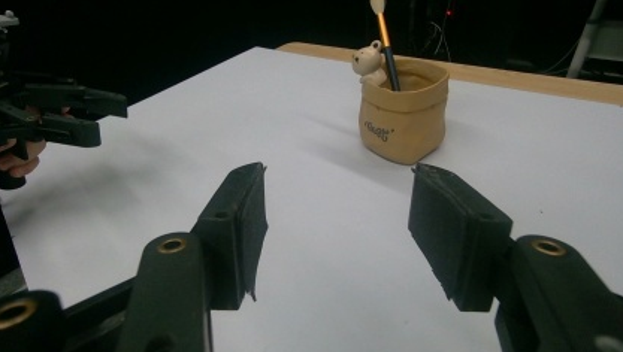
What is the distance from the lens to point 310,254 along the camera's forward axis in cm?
25.4

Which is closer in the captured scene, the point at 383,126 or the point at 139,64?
the point at 383,126

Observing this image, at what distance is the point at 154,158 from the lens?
1.327ft

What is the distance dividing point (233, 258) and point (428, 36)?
207.3cm

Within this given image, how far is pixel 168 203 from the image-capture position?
1.085 ft

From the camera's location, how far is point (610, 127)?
1.006ft

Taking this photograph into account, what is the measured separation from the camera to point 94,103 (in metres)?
0.323

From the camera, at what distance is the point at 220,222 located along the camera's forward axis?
73 millimetres

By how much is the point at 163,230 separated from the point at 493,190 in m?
0.294

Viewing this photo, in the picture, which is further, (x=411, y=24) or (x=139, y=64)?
(x=411, y=24)

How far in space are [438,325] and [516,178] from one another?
155 millimetres

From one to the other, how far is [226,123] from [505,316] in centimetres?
42.4

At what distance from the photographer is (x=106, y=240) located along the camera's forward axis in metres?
0.301

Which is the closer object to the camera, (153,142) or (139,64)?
(153,142)

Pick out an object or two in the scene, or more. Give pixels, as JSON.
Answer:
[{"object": "thin stick", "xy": [386, 42]}]

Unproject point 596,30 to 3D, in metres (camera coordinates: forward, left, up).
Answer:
(1.294, -1.135, 0.580)

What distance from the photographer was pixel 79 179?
391mm

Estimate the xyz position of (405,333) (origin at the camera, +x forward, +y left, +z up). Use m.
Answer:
(0.195, -0.057, -0.095)
